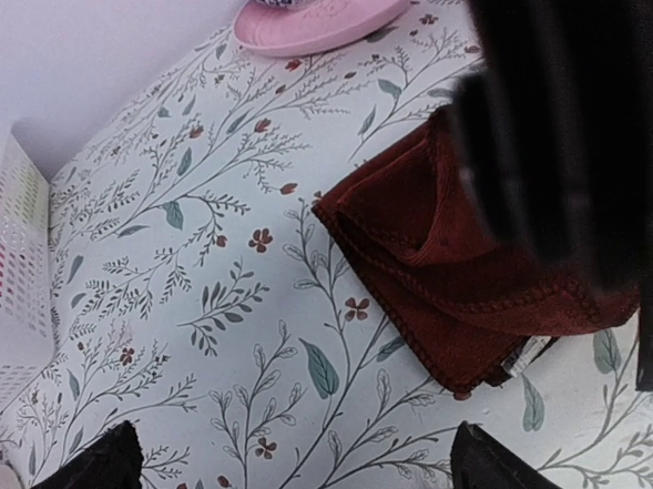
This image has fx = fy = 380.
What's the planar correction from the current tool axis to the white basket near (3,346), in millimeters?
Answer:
left 220 mm, down 69 mm
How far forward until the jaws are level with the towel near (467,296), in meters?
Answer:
0.068 m
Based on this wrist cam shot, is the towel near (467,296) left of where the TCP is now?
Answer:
no
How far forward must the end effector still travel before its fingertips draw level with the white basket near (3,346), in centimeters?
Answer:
10.8 cm
